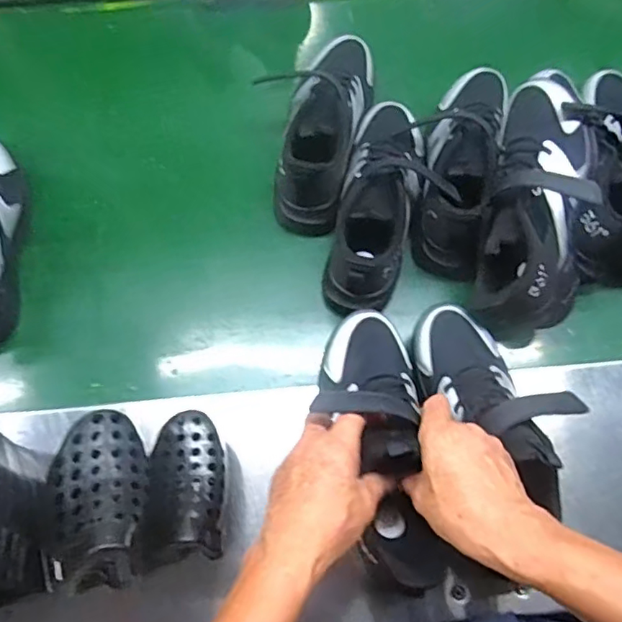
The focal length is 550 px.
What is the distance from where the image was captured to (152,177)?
685mm

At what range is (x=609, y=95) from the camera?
668 mm

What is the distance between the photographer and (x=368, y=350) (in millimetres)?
555

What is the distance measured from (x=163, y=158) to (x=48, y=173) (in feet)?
0.464

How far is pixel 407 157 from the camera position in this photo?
63.9cm

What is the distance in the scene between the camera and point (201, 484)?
47.0 centimetres

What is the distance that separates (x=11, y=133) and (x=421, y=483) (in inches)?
25.94

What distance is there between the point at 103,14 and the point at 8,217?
0.332 metres

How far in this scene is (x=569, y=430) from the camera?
1.903ft

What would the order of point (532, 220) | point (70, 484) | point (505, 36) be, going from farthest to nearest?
point (505, 36), point (532, 220), point (70, 484)

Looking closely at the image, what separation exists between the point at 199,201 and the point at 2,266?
231 millimetres

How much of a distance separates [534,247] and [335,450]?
29.5cm

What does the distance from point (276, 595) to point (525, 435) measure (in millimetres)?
238

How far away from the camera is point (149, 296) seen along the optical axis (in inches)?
25.38

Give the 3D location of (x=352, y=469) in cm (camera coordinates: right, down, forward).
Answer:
(3.1, 11.9, 41.9)

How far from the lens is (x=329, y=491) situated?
394 millimetres

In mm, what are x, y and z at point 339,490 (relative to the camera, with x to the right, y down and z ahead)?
(20, 129, 398)

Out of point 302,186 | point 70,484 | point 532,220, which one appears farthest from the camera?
point 302,186

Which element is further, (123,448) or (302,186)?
(302,186)

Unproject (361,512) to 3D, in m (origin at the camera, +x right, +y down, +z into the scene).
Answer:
(0.037, 0.148, 0.406)

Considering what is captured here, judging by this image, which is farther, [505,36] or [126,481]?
[505,36]

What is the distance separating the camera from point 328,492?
393mm

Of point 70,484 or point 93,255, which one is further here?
point 93,255
